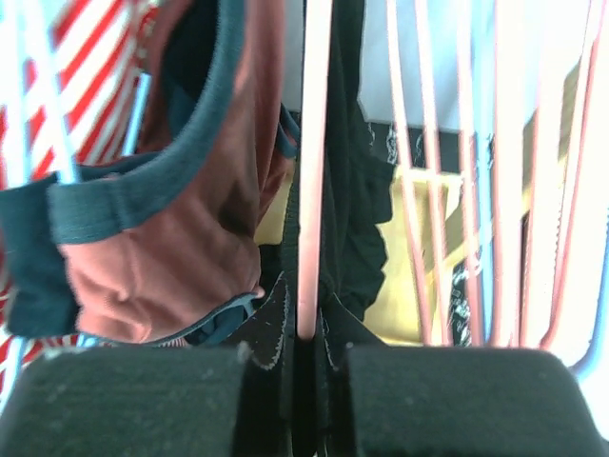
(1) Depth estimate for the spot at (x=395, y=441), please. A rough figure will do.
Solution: 0.03 m
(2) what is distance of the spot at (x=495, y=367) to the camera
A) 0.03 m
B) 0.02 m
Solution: A
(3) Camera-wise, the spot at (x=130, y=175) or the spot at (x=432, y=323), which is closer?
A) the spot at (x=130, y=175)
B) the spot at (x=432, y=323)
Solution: A
